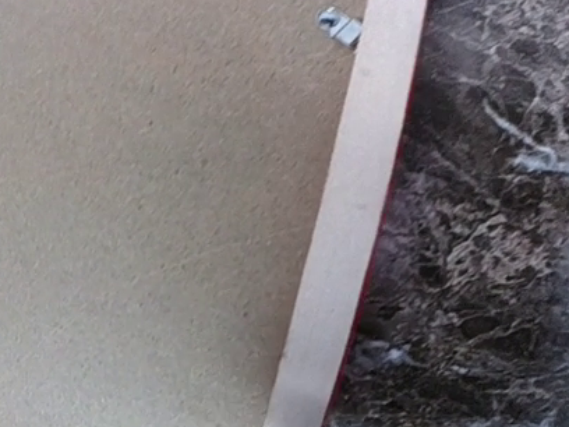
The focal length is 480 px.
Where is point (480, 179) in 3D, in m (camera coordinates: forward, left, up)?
(0.130, -0.056, 0.011)

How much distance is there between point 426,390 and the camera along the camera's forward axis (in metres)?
0.128

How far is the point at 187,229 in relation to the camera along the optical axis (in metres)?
0.137

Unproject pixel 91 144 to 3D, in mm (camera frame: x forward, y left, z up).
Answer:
(148, 63, 24)

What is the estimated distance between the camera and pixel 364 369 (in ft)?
0.435

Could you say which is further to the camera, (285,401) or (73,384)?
(73,384)

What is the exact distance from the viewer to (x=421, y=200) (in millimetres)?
133

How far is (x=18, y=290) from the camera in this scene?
0.151 m

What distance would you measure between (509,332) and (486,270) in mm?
19

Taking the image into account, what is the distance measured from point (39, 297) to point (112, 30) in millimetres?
96

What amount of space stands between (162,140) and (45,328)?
0.077m

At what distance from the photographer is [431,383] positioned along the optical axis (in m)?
0.127

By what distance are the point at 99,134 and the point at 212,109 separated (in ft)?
0.133

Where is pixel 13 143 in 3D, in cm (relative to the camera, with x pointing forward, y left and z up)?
(15.8, 10.0, 2.8)

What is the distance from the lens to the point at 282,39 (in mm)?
135

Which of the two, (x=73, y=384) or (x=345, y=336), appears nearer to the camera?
(x=345, y=336)

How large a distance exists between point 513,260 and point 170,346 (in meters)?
0.103

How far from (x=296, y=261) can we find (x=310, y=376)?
3.1cm

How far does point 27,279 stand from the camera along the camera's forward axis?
151mm

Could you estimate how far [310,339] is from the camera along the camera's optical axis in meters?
0.117

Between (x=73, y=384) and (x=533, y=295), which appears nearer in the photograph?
(x=533, y=295)
